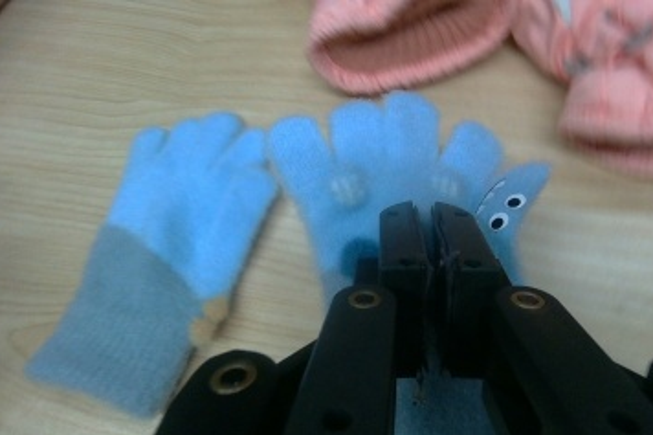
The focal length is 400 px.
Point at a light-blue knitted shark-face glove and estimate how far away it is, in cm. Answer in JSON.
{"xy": [167, 254], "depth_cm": 16.3}
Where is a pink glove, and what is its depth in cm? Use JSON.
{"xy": [389, 44], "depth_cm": 18.5}
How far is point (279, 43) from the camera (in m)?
0.23
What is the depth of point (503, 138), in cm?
18.4
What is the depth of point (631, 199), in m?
0.16
